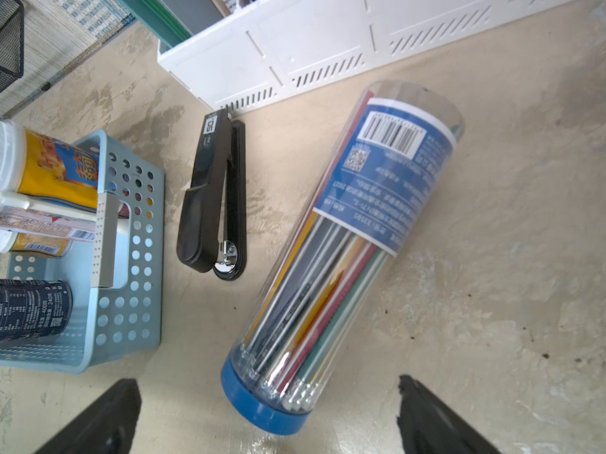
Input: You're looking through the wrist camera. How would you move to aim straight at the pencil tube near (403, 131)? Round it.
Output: Right: 3 in and up: 3 in
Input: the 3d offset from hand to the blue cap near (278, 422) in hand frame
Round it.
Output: Right: 0 in, down: 3 in and forward: 2 in
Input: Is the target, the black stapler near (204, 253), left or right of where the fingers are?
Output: Left
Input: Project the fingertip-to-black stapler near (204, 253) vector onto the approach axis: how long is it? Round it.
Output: 5 in
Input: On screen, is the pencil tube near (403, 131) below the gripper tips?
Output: No
